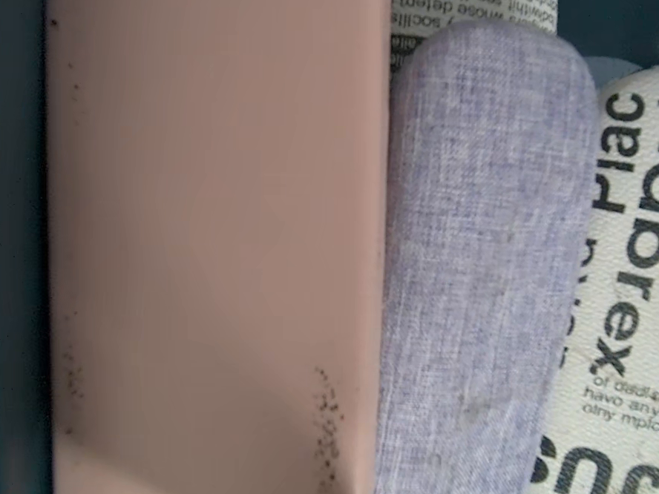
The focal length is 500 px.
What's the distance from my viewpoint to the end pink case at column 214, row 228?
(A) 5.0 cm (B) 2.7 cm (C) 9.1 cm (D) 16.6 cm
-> (C) 9.1 cm
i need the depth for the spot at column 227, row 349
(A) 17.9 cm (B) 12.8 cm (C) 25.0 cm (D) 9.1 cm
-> (D) 9.1 cm
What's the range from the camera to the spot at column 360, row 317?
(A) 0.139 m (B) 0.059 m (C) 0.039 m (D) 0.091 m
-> (D) 0.091 m
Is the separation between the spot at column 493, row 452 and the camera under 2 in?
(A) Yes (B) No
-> (B) No
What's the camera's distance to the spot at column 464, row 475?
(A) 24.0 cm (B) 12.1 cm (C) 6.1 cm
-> (B) 12.1 cm
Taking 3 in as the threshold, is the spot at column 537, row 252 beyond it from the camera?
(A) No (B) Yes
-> (B) Yes
